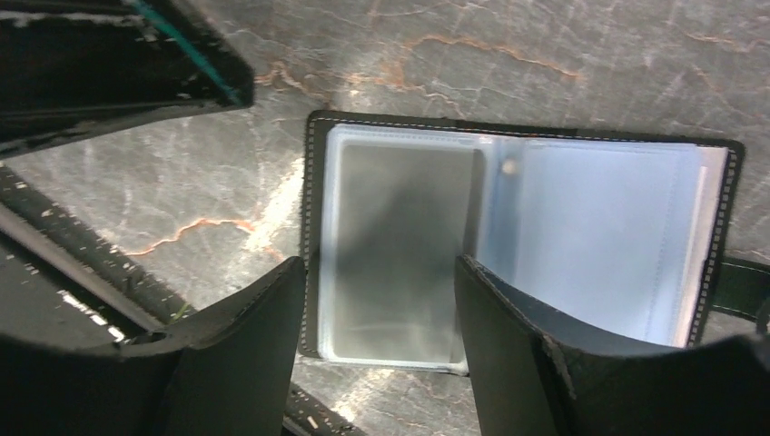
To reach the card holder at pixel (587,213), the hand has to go right.
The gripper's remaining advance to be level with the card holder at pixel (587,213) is 1.4cm.
